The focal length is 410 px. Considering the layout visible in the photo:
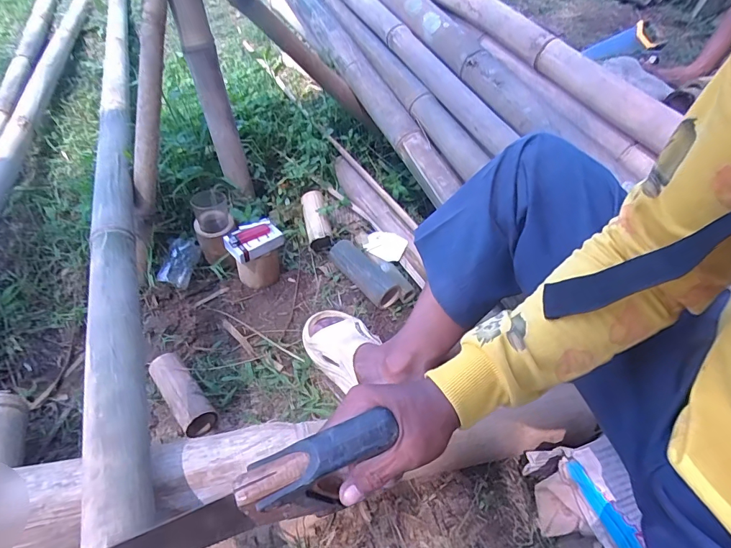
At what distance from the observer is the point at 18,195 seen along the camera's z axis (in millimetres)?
888

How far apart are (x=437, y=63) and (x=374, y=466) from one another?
75.6 cm

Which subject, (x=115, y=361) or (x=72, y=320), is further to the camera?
(x=72, y=320)

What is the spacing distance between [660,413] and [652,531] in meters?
0.10

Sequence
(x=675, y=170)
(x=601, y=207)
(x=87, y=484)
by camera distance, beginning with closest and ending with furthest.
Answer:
1. (x=675, y=170)
2. (x=87, y=484)
3. (x=601, y=207)

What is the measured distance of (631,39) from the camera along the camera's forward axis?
5.119 ft

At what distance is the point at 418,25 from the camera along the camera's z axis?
84.9 centimetres

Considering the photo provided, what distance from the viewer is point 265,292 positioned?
2.813 ft

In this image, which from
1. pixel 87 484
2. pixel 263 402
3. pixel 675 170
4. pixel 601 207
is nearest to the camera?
pixel 675 170

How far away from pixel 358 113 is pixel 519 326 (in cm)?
83.6

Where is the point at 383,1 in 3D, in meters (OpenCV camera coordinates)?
(0.041, -0.611, 0.919)

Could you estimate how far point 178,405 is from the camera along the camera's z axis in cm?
63.0

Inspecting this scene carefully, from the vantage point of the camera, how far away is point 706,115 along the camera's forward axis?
0.27 m

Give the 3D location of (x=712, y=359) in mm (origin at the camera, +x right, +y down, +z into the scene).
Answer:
(250, 61, 295)

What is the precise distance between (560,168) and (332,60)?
0.67 m

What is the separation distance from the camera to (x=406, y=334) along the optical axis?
1.997 feet

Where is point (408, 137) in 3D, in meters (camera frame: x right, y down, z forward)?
(0.086, -0.276, 0.824)

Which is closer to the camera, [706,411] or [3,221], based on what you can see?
[706,411]

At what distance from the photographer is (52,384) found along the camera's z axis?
0.71 metres

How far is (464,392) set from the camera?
337mm

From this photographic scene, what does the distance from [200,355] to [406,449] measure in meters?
0.55

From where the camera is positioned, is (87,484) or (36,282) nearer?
(87,484)

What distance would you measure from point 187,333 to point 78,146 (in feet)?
1.94
